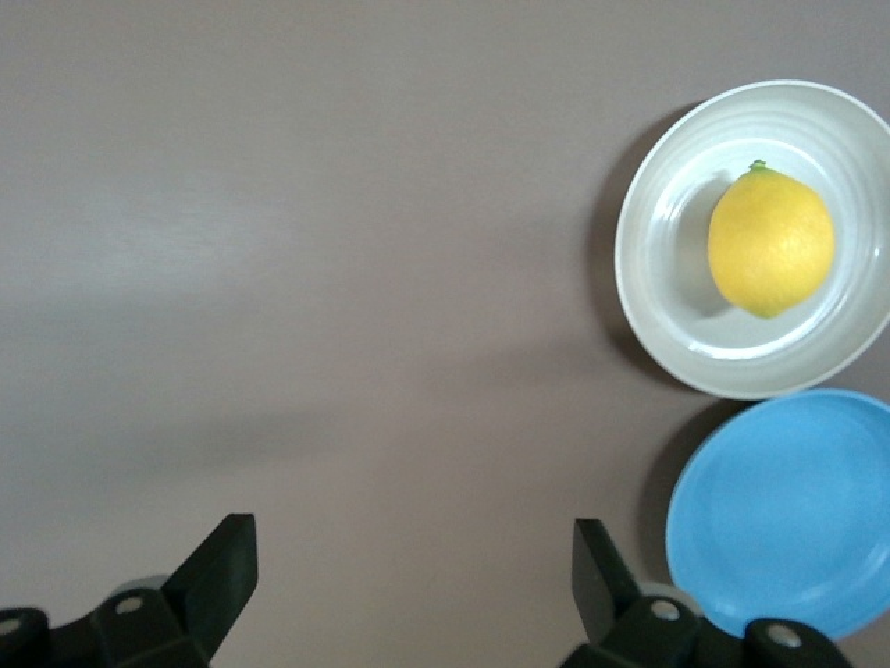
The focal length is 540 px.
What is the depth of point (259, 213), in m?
0.339
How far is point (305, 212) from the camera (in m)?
0.340
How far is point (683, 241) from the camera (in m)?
0.350
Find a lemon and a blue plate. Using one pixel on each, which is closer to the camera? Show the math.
Lemon: pixel (771, 233), depth ≈ 29.6 cm
Blue plate: pixel (780, 511), depth ≈ 39.3 cm
Comparison: 29.6 < 39.3
Closer to the camera: lemon
